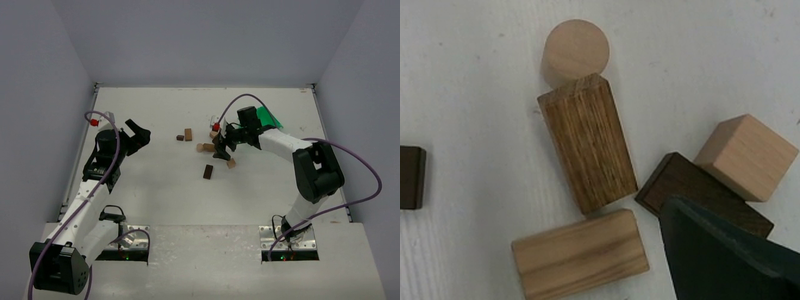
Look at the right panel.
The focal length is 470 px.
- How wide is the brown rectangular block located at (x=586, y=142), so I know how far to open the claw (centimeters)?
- About 3.0 cm.
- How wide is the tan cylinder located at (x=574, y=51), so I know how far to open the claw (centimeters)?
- About 3.0 cm.
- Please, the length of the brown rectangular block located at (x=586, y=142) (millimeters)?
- Looks like 60 mm.
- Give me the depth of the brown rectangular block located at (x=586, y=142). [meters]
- 0.206 m or so.
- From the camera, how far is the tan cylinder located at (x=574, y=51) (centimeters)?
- Depth: 21.2 cm.
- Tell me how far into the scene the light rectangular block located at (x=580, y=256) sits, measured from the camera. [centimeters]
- Close to 21.4 cm.
